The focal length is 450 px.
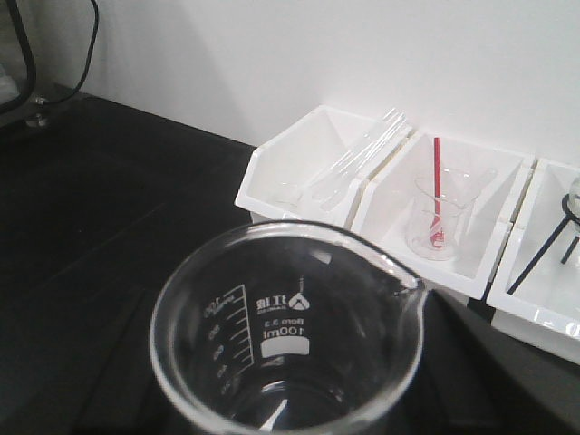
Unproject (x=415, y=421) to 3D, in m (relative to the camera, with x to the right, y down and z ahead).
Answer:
(0.025, 0.043, 0.089)

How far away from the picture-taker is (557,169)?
0.577m

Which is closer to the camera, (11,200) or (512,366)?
(512,366)

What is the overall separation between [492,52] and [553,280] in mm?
289

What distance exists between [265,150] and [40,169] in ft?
1.385

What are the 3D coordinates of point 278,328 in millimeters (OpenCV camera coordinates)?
(-3, 36, 126)

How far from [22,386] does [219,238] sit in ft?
1.438

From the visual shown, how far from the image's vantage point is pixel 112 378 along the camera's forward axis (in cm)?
7.9

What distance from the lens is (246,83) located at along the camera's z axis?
78.6 cm

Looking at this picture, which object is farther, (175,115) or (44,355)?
(175,115)

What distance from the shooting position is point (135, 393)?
0.250 feet

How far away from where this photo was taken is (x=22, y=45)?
812mm

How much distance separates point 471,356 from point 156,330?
63 millimetres

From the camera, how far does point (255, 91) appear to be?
0.785 metres

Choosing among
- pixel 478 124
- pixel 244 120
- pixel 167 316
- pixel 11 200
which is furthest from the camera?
pixel 244 120

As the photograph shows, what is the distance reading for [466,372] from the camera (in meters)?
0.085

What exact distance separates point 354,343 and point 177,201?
0.609m

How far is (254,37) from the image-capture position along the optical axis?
2.400 feet

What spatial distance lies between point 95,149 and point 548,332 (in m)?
0.755

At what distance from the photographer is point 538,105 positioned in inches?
22.13

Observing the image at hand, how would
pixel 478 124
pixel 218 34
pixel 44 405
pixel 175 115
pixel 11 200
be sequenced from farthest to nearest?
pixel 175 115 → pixel 218 34 → pixel 11 200 → pixel 478 124 → pixel 44 405

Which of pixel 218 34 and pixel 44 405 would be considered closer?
pixel 44 405

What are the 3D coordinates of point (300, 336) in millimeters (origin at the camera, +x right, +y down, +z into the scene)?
(3, 38, 126)
